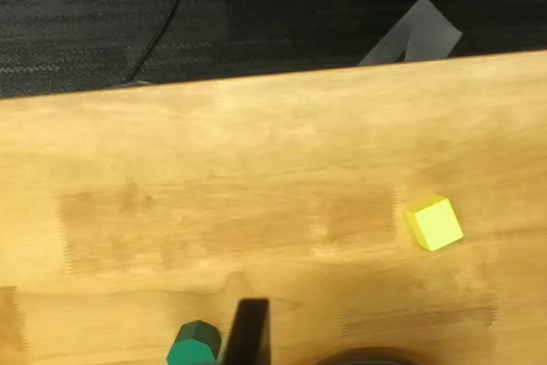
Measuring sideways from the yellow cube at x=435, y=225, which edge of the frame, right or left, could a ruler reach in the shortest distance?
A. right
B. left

A.

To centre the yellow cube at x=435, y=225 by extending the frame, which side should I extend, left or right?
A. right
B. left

A.

